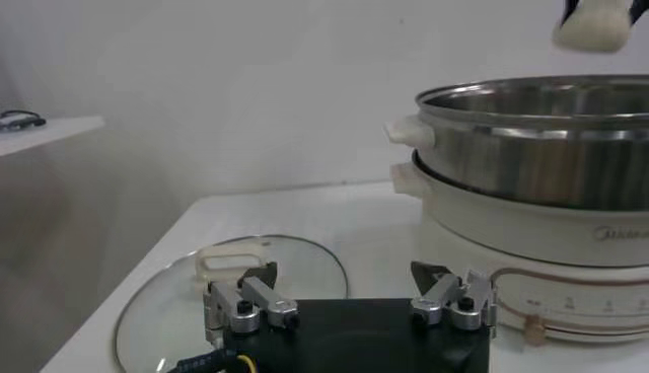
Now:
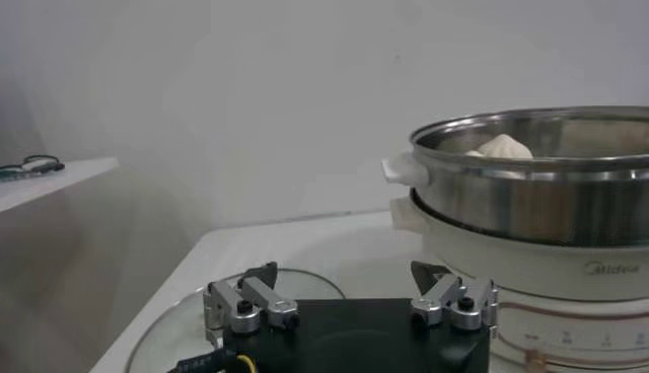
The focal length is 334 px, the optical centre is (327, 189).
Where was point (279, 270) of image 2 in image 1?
[273, 236]
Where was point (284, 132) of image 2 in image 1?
[280, 96]
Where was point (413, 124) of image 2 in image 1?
[414, 92]
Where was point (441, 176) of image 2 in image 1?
[448, 137]
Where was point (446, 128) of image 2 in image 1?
[452, 93]
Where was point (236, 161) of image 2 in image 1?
[230, 126]
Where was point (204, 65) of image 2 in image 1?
[196, 20]
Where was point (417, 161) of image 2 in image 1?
[423, 122]
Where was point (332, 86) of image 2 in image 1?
[331, 49]
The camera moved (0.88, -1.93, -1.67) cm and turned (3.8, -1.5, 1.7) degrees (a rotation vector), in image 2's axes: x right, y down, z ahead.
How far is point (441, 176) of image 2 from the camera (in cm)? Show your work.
Same point in image 1: (448, 137)
Lens distortion: small
Corrected for the turn = (448, 137) rotated by (-3.8, 1.5, -1.7) degrees = (456, 155)
Shift in y = 155 - 176 = -21 px
Pixels from centre = 155 - 189 = -34 px
Depth = (focal length * move down - pixels from centre * move ahead) / shift = (334 * (-1.93) - (-34) * (-1.67)) / (-21) = (-644.62 - 56.78) / (-21) = -701.4 / (-21) = 33.4 cm
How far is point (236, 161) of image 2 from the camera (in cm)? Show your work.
Same point in image 1: (230, 126)
Lens distortion: small
Corrected for the turn = (230, 126) rotated by (-3.8, 1.5, -1.7) degrees = (239, 152)
Shift in y = 152 - 161 = -9 px, too small to triangulate
Depth by eye ~ 73.2 cm
